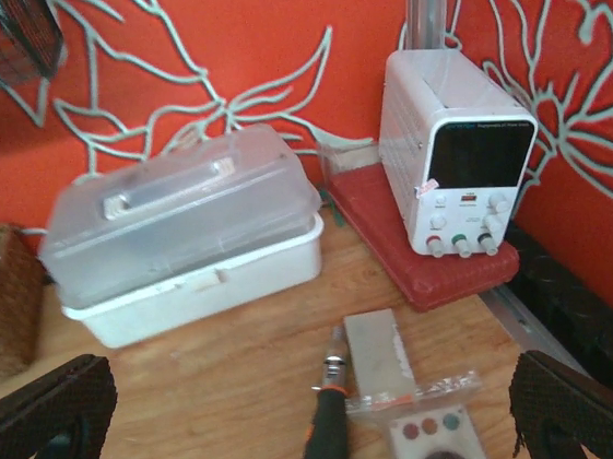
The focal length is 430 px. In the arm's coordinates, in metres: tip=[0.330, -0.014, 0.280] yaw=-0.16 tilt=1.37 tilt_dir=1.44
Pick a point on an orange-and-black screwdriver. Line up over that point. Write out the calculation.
Orange-and-black screwdriver: at (327, 454)
Going straight down, the gripper lands: below the image
Error right in the image: about -0.026 m
Error up in the image: about 0.083 m
Image right, in the arm's axes = (cos(yaw), sin(yaw)) = (cos(-0.16), sin(-0.16)) = (0.987, -0.159)
Image up, in the arm's axes = (-sin(yaw), cos(yaw)) = (0.159, 0.987)
Move = error right * image right + error up * image up = -0.026 * (0.987, -0.159) + 0.083 * (0.159, 0.987) = (-0.012, 0.086) m
Target = tip + move = (0.330, -0.014) + (-0.012, 0.086) = (0.318, 0.072) m
Distance to move = sqrt((-0.012)^2 + 0.086^2) = 0.087 m
Lined up before moving (within 0.02 m)? 0.087 >= 0.02, so no
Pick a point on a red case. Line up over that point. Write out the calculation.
Red case: at (428, 281)
Going straight down, the gripper lands: below the image
Error right in the image: about 0.077 m
Error up in the image: about 0.232 m
Image right, in the arm's axes = (cos(yaw), sin(yaw)) = (cos(-0.16), sin(-0.16)) = (0.987, -0.159)
Image up, in the arm's axes = (-sin(yaw), cos(yaw)) = (0.159, 0.987)
Move = error right * image right + error up * image up = 0.077 * (0.987, -0.159) + 0.232 * (0.159, 0.987) = (0.113, 0.217) m
Target = tip + move = (0.330, -0.014) + (0.113, 0.217) = (0.443, 0.203) m
Distance to move = sqrt(0.113^2 + 0.217^2) = 0.245 m
Lined up before moving (within 0.02 m)? 0.245 >= 0.02, so no
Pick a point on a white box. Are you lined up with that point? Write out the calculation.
White box: at (172, 303)
Going straight down, the gripper lands: below the image
Error right in the image: about -0.178 m
Error up in the image: about 0.231 m
Image right, in the arm's axes = (cos(yaw), sin(yaw)) = (cos(-0.16), sin(-0.16)) = (0.987, -0.159)
Image up, in the arm's axes = (-sin(yaw), cos(yaw)) = (0.159, 0.987)
Move = error right * image right + error up * image up = -0.178 * (0.987, -0.159) + 0.231 * (0.159, 0.987) = (-0.139, 0.256) m
Target = tip + move = (0.330, -0.014) + (-0.139, 0.256) = (0.191, 0.242) m
Distance to move = sqrt((-0.139)^2 + 0.256^2) = 0.291 m
Lined up (within 0.02 m)? 0.291 >= 0.02, so no
